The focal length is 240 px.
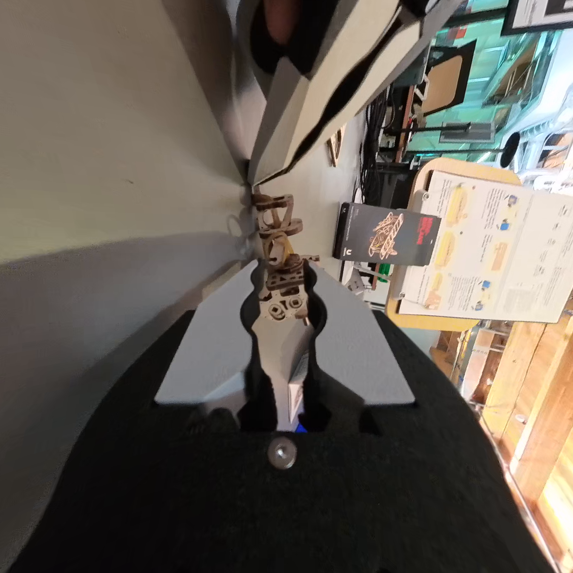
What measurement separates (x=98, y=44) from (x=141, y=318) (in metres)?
0.086

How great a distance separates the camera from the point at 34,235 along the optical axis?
0.063m

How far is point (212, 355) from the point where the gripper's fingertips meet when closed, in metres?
0.088

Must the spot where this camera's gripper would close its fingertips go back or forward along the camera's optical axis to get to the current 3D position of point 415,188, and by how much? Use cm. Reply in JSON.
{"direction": "forward", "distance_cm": 30.9}

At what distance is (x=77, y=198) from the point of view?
0.230ft

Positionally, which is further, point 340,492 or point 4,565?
point 4,565

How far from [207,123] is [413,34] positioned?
0.102 meters

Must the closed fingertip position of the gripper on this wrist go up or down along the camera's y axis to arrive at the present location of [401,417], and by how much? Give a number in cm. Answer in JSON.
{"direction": "down", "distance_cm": 4.8}

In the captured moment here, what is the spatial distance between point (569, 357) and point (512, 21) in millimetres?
4333

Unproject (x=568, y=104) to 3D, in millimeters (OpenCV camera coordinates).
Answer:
(3975, -2568, 3393)

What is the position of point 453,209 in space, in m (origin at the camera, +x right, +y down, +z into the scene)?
(0.332, -0.152, 0.477)

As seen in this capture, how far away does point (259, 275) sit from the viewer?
0.122 metres

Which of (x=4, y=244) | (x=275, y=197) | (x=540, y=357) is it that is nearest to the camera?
(x=4, y=244)

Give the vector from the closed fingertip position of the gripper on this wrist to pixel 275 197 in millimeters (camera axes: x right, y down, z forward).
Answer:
(-7, -41, 1)

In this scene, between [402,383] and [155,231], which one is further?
[155,231]

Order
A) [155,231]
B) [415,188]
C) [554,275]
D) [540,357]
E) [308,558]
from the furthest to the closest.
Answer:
[540,357], [554,275], [415,188], [155,231], [308,558]

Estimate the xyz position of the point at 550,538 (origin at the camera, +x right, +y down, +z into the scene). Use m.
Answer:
(3.509, 3.350, 3.200)

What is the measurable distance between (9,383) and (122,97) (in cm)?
8.9

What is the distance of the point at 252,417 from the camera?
212 mm

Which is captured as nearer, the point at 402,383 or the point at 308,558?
the point at 308,558

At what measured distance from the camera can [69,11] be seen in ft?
0.201

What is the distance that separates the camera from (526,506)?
342.2 cm

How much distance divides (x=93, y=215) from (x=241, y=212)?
0.083m

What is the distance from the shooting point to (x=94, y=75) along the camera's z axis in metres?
0.068

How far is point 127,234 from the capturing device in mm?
85

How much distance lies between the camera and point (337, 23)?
78 millimetres

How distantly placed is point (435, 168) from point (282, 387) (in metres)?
0.478
